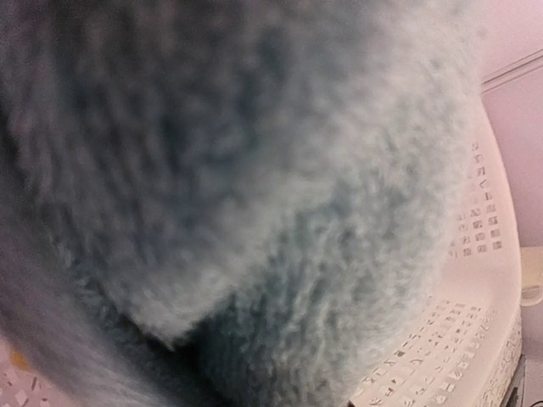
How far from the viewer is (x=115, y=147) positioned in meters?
0.04

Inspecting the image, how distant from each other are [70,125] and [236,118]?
24 millimetres

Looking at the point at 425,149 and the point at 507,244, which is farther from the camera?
the point at 507,244

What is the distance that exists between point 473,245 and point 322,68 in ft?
0.75

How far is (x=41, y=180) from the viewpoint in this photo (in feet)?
0.11

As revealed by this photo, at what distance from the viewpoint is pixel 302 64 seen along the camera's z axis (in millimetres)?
36

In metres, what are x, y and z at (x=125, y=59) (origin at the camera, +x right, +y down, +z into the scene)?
(-0.020, -0.020, 0.034)

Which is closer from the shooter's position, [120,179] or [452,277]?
[120,179]

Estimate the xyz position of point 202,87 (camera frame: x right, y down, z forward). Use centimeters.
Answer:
(-0.9, -1.5, 3.6)

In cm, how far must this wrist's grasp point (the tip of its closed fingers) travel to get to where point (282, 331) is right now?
5.2

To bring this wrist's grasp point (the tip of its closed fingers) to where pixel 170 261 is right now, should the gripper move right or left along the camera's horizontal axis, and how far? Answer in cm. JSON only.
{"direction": "left", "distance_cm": 1.6}

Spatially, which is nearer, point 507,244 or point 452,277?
point 507,244

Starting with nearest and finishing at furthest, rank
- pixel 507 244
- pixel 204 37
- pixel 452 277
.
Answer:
pixel 204 37 → pixel 507 244 → pixel 452 277

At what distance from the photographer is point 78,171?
0.116 feet

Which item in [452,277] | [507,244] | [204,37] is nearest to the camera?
[204,37]

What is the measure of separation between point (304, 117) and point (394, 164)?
18mm

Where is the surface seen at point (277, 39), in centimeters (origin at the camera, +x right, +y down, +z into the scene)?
(0.1, -2.1, 3.5)

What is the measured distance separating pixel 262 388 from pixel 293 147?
4.9 centimetres

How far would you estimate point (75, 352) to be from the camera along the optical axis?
3.6cm

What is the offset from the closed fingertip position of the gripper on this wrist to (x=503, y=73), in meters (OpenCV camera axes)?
(0.520, -0.332, 0.359)

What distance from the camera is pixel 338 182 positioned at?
1.73 inches

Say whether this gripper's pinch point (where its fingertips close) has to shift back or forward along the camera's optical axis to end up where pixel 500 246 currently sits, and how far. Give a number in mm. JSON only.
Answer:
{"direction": "forward", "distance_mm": 82}

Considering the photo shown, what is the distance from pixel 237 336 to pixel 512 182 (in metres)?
0.74

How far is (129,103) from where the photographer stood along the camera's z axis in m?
0.04

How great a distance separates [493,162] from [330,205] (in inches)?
8.19

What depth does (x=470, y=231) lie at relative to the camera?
0.628ft

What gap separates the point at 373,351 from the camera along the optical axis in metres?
0.05
